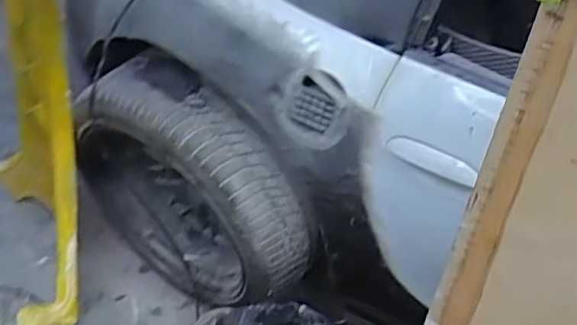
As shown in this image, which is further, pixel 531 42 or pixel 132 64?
pixel 132 64

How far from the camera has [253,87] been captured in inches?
42.67

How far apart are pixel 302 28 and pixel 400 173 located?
0.325 metres

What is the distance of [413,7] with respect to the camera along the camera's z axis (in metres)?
1.047

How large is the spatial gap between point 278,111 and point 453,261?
0.432 meters

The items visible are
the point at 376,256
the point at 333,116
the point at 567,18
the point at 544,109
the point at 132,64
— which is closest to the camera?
the point at 567,18

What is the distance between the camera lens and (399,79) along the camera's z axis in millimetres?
986

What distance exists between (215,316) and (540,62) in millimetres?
1083

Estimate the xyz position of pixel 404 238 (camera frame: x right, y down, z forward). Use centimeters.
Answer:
(22.8, 14.9, 110.8)

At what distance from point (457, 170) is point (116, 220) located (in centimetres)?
107.2

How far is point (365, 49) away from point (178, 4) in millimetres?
398

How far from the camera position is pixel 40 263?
1825 mm

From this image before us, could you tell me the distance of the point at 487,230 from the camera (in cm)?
78.0

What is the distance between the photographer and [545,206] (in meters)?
0.709

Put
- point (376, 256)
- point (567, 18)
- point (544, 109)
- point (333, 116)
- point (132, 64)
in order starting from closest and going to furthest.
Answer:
point (567, 18) < point (544, 109) < point (333, 116) < point (376, 256) < point (132, 64)

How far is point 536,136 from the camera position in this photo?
683 millimetres

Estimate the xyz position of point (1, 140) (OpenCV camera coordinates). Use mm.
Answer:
(-1086, -82, 2140)

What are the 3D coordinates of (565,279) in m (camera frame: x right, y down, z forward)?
(0.375, 0.158, 0.765)

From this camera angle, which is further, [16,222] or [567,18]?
[16,222]

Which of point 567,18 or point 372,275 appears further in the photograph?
point 372,275

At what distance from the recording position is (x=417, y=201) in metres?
1.024

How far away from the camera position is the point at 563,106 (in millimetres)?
636

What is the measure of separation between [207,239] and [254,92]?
0.685 meters
